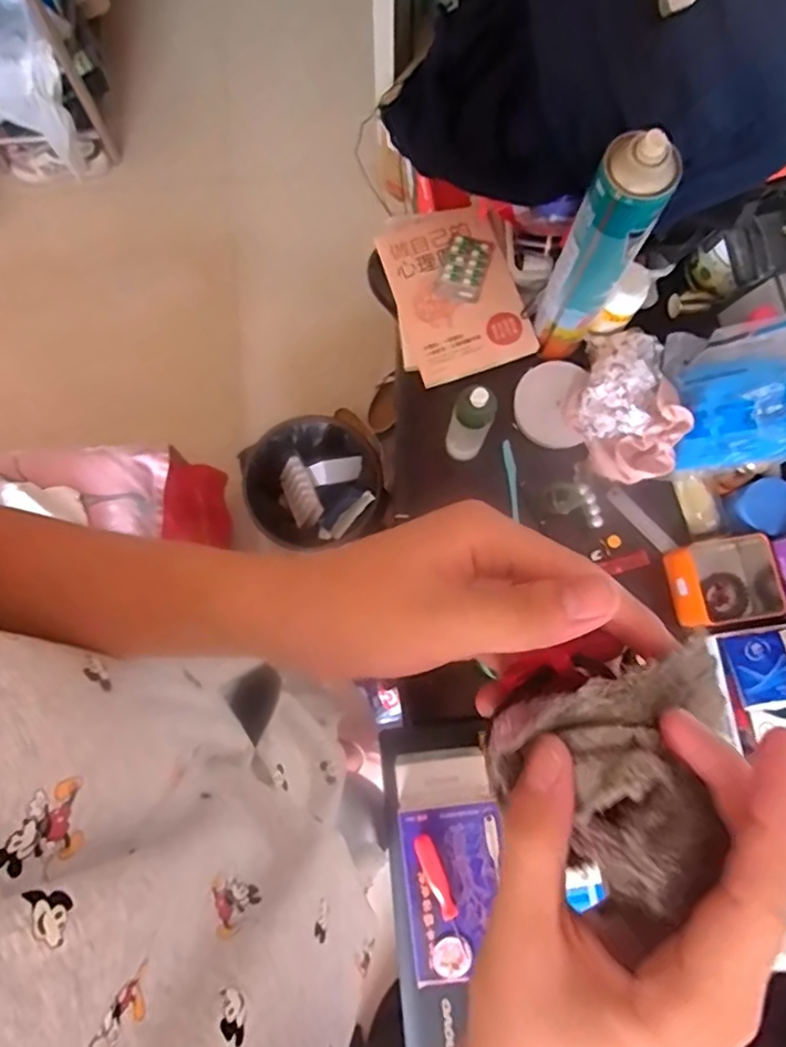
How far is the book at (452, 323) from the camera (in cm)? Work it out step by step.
Endpoints: (412, 215), (466, 378)
Physical size ≈ 21.4 cm
Apparent size = √((466 − 412)² + (378 − 215)²) = 172 px
Focal length ≈ 640 px
Depth = focal length × physical size ÷ apparent size = 640 × 21.4 ÷ 172 = 79.6 cm
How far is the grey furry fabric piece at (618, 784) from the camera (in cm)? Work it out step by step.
Endpoints: (669, 653), (667, 934)
Physical size ≈ 8.9 cm
Apparent size = √((669 − 667)² + (934 − 653)²) = 281 px
Depth = focal length × physical size ÷ apparent size = 640 × 8.9 ÷ 281 = 20.3 cm
